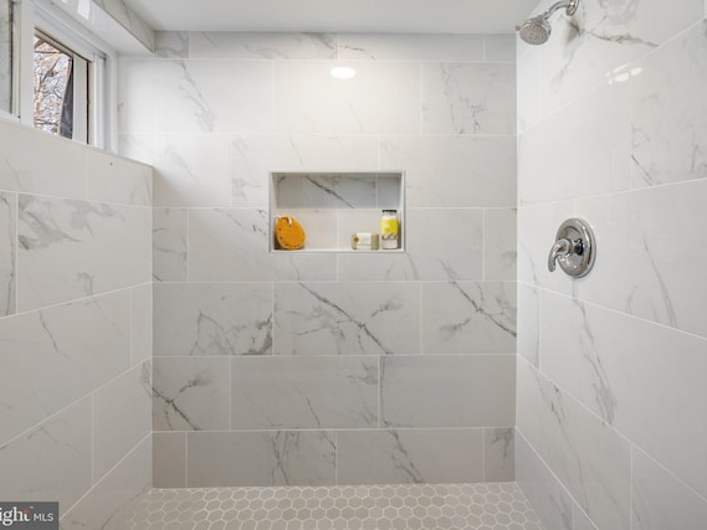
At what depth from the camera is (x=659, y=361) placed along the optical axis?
913mm

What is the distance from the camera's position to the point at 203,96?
170 cm

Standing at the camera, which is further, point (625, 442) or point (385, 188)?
point (385, 188)

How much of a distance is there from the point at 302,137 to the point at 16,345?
1.13 metres

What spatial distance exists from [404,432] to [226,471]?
0.73 meters

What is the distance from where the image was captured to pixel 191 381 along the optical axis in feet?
5.63

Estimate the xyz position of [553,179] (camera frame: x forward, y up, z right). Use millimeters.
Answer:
(1379, 286, 668)

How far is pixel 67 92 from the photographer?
5.05ft

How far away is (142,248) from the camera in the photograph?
1651mm

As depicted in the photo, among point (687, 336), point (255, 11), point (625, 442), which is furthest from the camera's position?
point (255, 11)

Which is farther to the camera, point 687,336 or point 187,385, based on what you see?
point 187,385

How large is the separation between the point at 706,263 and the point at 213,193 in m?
1.57

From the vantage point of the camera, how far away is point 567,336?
1303 millimetres

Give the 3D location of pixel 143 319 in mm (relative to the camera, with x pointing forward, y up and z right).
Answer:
(1661, -211, -809)

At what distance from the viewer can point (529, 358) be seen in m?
1.58

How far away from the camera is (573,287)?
126 centimetres

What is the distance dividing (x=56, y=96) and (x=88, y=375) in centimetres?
95

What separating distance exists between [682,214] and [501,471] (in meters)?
1.29

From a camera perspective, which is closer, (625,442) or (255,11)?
(625,442)

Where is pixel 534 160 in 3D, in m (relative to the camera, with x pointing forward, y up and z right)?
(1.52, 0.38, 0.67)

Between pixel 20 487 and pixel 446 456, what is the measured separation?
1.38m

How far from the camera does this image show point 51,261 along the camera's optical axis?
1189 millimetres

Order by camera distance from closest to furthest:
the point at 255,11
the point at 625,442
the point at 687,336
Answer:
the point at 687,336 < the point at 625,442 < the point at 255,11
